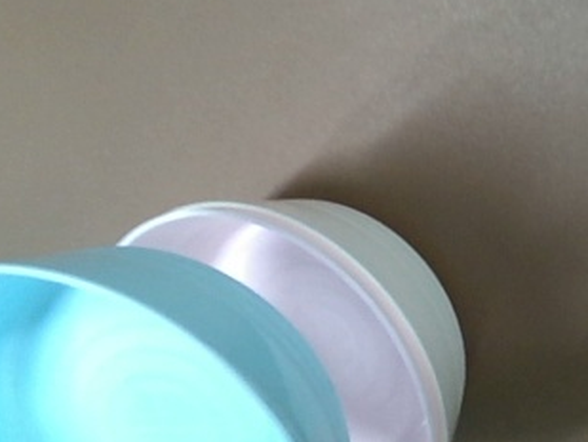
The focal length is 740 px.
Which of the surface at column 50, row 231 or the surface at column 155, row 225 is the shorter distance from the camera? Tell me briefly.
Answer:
Going with the surface at column 155, row 225.
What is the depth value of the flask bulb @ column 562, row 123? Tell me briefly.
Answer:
I don't see any flask bulb in this image.
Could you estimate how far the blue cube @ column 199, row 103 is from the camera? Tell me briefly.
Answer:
I don't see a blue cube.
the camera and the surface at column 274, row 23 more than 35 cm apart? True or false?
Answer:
false
